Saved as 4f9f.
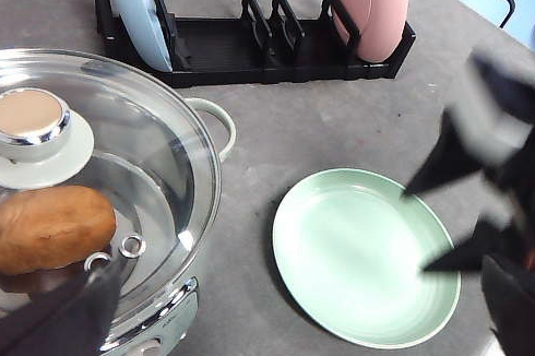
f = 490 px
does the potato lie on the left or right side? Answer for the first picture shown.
left
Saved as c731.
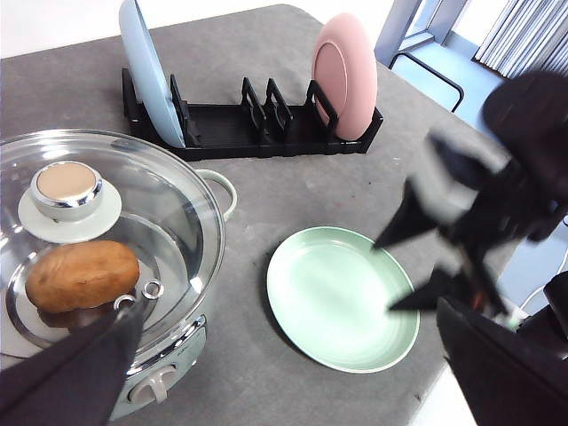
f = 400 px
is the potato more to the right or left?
left
